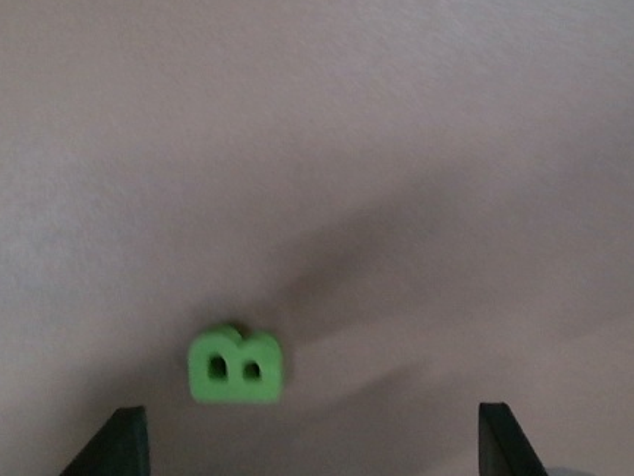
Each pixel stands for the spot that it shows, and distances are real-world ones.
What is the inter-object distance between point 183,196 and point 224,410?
0.08 m

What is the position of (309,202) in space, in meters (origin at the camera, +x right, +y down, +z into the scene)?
(-0.002, -0.012, 0.191)

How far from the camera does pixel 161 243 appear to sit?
19.8cm

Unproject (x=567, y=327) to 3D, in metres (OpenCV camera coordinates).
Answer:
(0.088, 0.031, 0.196)

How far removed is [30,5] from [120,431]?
5.35 inches

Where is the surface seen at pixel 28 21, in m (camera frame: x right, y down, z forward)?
(-0.093, -0.070, 0.183)

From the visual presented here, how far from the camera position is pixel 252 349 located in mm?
196

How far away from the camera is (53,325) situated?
208mm

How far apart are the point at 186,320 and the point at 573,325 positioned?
136 millimetres

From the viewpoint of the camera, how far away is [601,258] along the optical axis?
0.19 metres

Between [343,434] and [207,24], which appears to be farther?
[343,434]

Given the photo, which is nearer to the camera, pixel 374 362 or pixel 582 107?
pixel 582 107

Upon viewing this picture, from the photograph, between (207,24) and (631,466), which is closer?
(207,24)

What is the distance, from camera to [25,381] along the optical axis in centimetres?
21.4

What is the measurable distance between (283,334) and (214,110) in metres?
0.08

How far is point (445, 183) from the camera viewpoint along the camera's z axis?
186 millimetres

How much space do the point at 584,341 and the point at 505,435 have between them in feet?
0.29

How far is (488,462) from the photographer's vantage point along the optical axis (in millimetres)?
136

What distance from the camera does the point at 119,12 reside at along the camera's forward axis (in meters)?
0.18

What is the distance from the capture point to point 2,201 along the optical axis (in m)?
0.20

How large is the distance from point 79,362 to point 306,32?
0.14 meters
